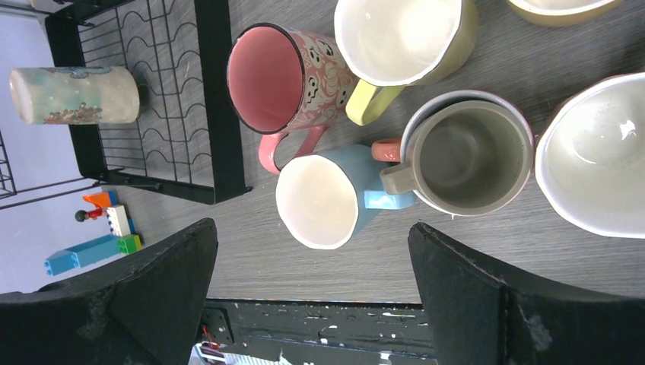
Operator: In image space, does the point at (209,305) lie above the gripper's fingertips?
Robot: no
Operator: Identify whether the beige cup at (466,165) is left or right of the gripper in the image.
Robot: right
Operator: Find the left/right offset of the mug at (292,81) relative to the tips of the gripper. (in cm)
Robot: left 2.2
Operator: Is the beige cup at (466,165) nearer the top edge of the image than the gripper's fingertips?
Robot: yes
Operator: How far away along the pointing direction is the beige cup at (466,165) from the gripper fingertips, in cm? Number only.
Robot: 7.8
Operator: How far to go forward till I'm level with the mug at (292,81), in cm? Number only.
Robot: 20.5
